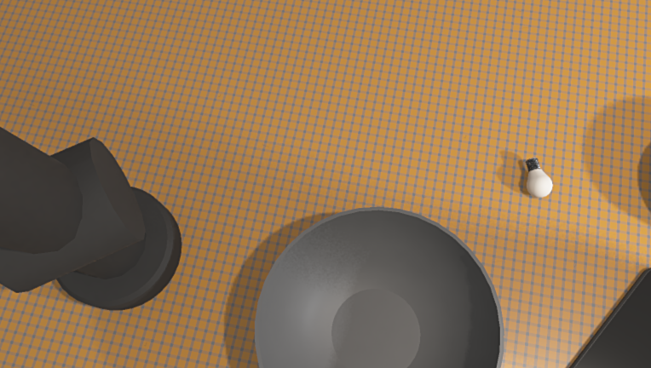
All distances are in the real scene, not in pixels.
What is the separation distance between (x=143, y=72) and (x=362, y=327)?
13.57 inches

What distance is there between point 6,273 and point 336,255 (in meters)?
0.253

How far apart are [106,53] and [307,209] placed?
28.0 cm

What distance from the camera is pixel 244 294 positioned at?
0.532 m

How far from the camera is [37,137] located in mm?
595

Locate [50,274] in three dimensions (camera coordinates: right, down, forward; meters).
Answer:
(-0.194, 0.064, 0.415)

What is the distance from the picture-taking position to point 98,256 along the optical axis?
16.68 inches

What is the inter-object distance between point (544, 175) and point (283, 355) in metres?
0.282

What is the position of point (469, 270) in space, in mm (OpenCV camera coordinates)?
(117, 70, 476)

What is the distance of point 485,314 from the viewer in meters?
0.467

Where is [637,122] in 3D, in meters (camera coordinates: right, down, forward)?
(0.304, -0.060, 0.566)

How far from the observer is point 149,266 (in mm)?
509

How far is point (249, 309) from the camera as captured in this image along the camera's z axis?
0.527 metres

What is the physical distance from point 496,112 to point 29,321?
0.482 m

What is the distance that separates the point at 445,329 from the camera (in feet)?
1.640

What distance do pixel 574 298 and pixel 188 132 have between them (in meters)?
0.396

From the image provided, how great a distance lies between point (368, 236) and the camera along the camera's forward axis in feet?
1.666

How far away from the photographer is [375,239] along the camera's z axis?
20.09 inches
